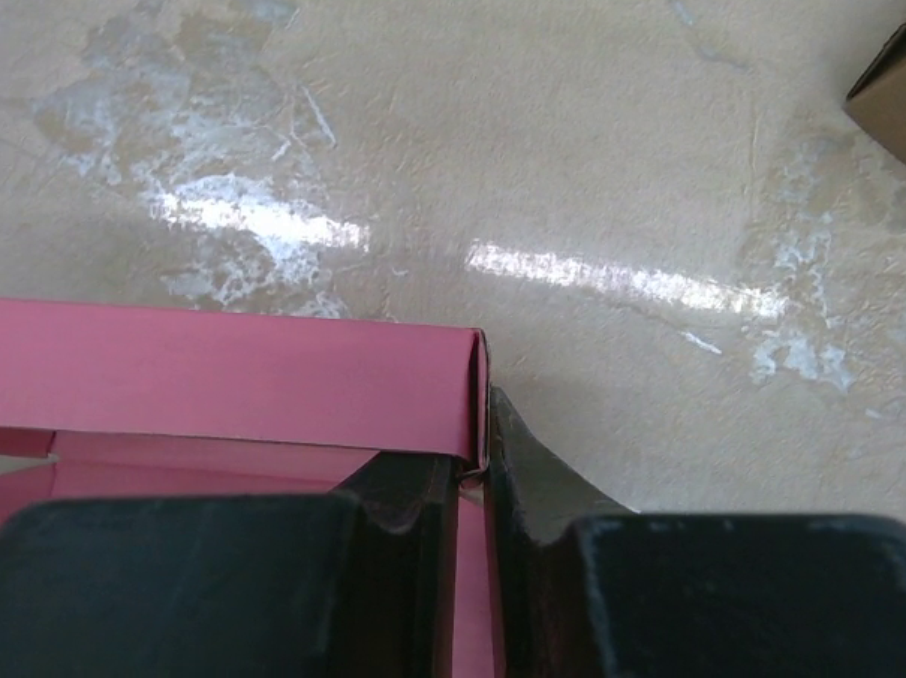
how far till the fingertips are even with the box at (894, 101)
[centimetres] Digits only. 6.4
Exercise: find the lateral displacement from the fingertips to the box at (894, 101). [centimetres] right: 11.3
